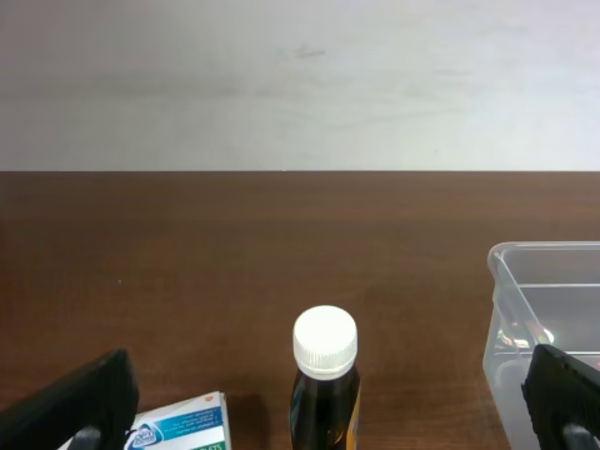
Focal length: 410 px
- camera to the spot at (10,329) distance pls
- The depth is 14.3 inches.
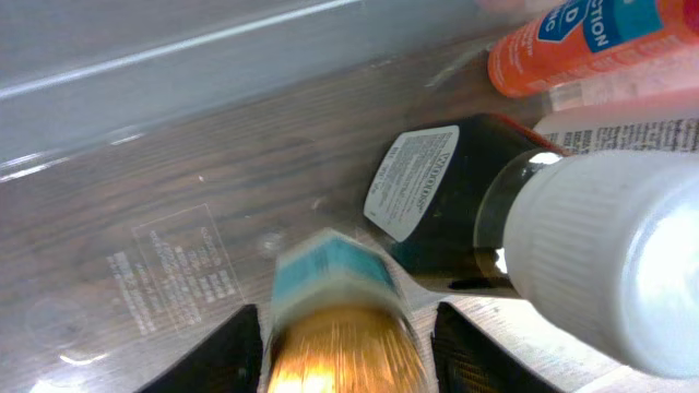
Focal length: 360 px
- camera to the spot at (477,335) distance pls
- The depth is 2.9 inches.
